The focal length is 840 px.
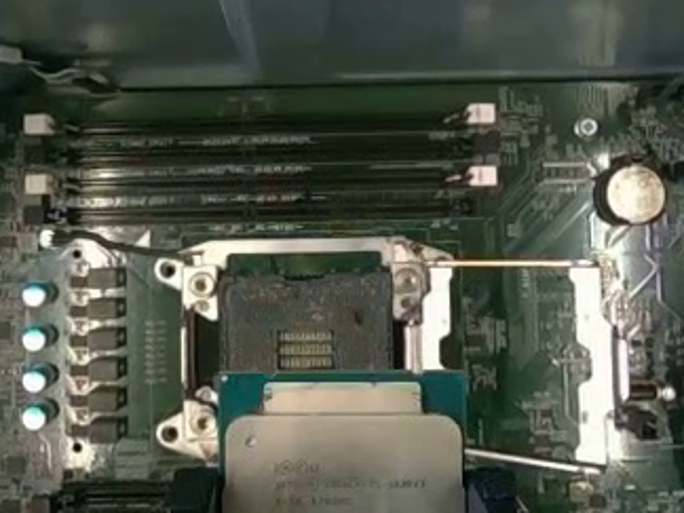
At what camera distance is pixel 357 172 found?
0.290 m

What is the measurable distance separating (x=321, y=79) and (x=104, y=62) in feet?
0.240

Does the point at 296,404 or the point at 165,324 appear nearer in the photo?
the point at 296,404

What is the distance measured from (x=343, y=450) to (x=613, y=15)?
0.135 m

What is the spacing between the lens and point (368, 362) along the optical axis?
28.8 centimetres

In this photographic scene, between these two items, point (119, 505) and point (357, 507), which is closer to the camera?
point (357, 507)

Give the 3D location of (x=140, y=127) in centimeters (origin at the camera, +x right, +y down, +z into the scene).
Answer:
(-7.0, -4.5, 28.7)

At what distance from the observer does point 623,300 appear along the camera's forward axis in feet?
0.972

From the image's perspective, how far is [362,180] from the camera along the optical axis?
29.0cm

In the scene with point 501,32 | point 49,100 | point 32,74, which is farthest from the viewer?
point 49,100

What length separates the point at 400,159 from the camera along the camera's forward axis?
29.0 centimetres

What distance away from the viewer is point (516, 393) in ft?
0.967

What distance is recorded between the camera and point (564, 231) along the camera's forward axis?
11.60 inches

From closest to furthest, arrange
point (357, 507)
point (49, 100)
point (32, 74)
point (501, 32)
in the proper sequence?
point (357, 507)
point (501, 32)
point (32, 74)
point (49, 100)

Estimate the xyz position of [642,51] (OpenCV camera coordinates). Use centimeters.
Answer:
(9.3, -6.4, 26.1)

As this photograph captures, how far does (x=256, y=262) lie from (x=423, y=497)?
146 mm

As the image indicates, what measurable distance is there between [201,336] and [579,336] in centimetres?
12.9

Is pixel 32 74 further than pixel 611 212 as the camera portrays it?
No

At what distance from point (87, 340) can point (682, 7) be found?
208 mm

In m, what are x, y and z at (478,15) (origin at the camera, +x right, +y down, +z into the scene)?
(0.035, -0.063, 0.216)

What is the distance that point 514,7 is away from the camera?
0.209 meters

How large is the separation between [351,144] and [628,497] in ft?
0.498

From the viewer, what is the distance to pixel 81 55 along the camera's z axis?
0.848 ft
